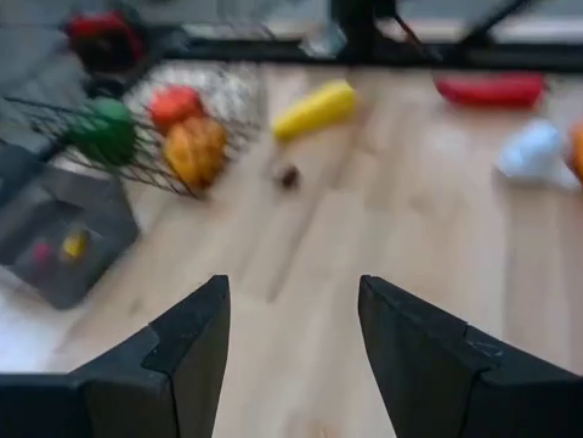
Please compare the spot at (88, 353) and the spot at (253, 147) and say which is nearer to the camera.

The spot at (88, 353)

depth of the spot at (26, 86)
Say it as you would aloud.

Two hundred fifty-nine centimetres

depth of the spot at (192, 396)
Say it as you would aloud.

Seven centimetres

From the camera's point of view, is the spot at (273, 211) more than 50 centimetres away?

No

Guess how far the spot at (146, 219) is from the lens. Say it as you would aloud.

Forty-five centimetres

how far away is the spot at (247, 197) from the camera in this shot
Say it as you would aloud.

Forty-five centimetres

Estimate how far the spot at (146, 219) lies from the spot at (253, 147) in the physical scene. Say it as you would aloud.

Seventeen centimetres

